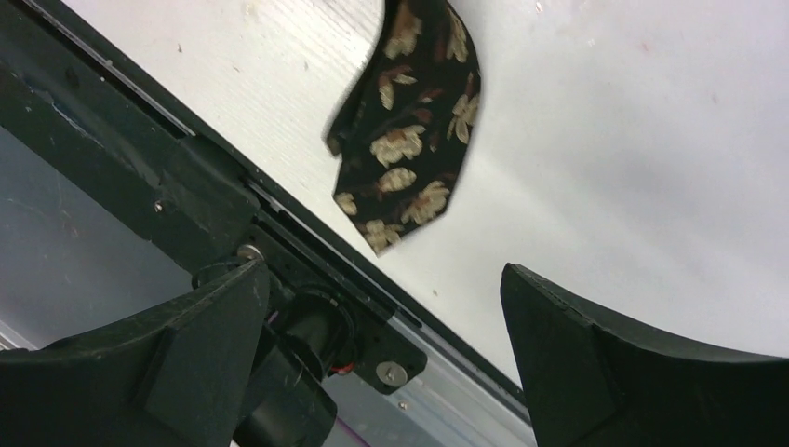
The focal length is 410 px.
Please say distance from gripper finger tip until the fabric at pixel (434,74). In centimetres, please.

12.5 centimetres

